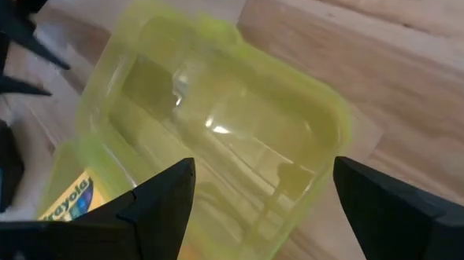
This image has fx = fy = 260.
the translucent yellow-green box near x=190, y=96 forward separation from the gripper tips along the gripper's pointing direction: 4.0 inches
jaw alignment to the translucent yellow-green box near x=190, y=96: left: 2.1 inches, then up: 0.2 inches
